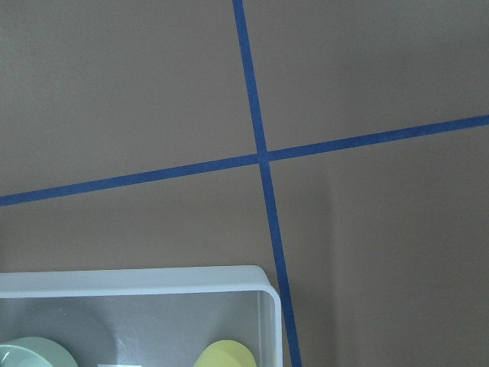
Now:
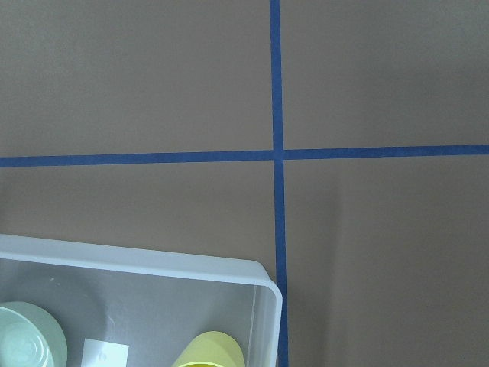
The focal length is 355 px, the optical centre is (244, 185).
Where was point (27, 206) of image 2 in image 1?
[23, 241]
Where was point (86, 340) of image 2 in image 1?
[99, 365]
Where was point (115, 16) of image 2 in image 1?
[85, 44]
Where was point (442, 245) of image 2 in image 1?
[437, 223]
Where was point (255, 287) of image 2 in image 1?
[257, 292]
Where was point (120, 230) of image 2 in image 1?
[118, 253]
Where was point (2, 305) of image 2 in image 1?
[11, 343]
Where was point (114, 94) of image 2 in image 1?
[95, 120]
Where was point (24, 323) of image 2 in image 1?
[35, 357]
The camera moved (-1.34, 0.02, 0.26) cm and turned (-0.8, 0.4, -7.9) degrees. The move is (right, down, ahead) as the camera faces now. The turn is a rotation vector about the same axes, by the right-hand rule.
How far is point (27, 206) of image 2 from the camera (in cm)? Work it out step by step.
Match in image 1: (23, 241)
Lens distortion: small
With the camera's turn undone = (23, 241) rotated by (0.8, -0.4, 7.9) degrees = (15, 205)
Shift in x = 15 - 27 = -12 px
Pixels from centre = 15 - 244 = -229 px
Depth = (focal length · move right - pixels from centre · move ahead) / shift = (355 · (-1.34) - (-229) · 0.26) / (-12) = (-475.7 - (-59.54)) / (-12) = -416.16 / (-12) = 34.7 cm
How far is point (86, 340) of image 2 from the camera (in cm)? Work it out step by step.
Match in image 1: (99, 365)
Lens distortion: small
With the camera's turn undone = (99, 365) rotated by (0.8, -0.4, 7.9) degrees = (74, 338)
Shift in x = 74 - 86 = -12 px
Pixels from centre = 74 - 244 = -170 px
Depth = (focal length · move right - pixels from centre · move ahead) / shift = (355 · (-1.34) - (-170) · 0.26) / (-12) = (-475.7 - (-44.2)) / (-12) = -431.5 / (-12) = 36.0 cm
